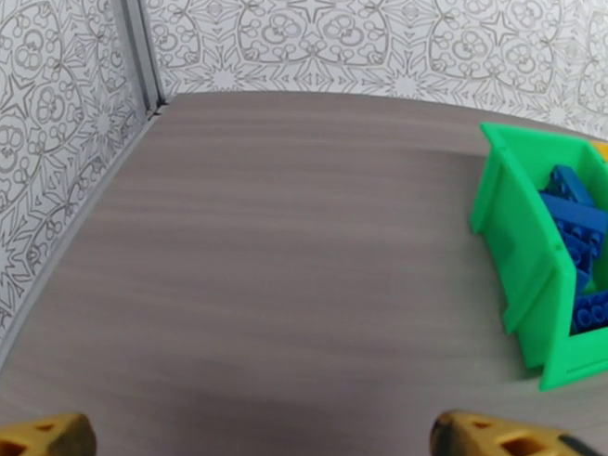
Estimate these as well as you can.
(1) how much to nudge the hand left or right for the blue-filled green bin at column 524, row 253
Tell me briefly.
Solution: 16.4 cm right.
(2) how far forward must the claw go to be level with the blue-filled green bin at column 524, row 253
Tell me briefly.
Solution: About 11.1 cm.
